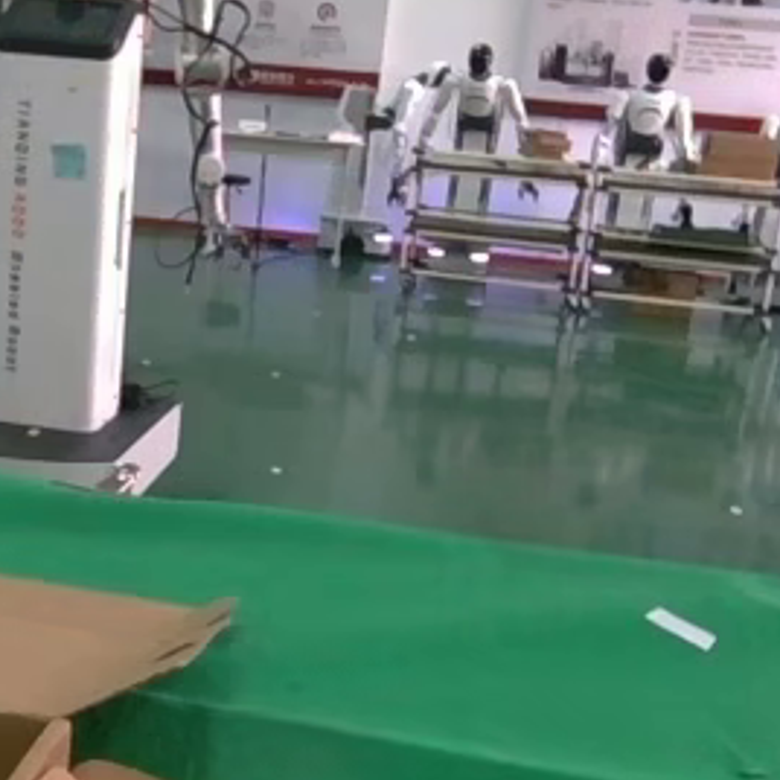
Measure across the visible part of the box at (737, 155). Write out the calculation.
Real size ~ 36.1 cm
Endpoints: (704, 152), (779, 160)
Size in pixels = sqrt((779 - 704)**2 + (160 - 152)**2) = 75 px
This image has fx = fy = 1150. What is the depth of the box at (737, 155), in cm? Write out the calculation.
Depth = focal length * real size / size in pixels = 1150 * 36.1 / 75 = 553.5 cm
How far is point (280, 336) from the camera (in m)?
4.872
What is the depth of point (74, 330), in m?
2.558
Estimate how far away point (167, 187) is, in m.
6.297
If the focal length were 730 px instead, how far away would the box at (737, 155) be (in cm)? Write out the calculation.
Depth = focal length * real size / size in pixels = 730 * 36.1 / 75 = 351.4 cm
